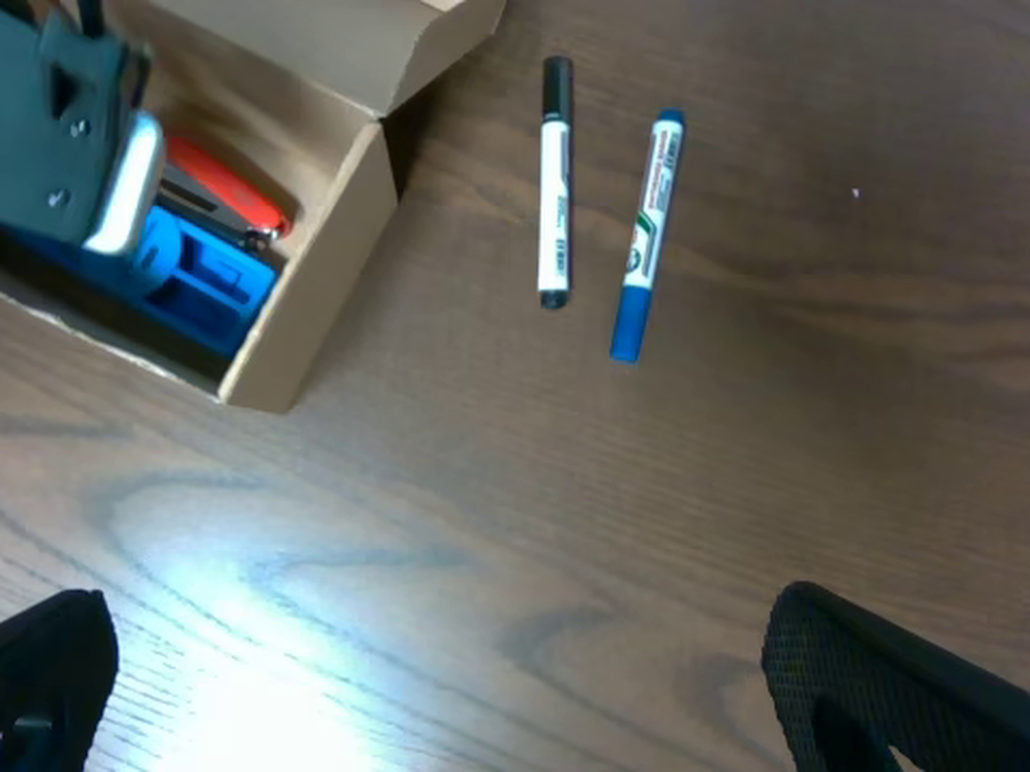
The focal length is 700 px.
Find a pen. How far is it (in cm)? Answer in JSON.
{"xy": [554, 211], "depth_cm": 36.8}
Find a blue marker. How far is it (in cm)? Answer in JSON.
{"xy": [668, 129], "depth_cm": 37.1}
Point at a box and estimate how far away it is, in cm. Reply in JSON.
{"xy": [282, 73], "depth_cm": 29.6}
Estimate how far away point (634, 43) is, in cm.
39.1
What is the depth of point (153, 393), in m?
0.381
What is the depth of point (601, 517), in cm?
36.6
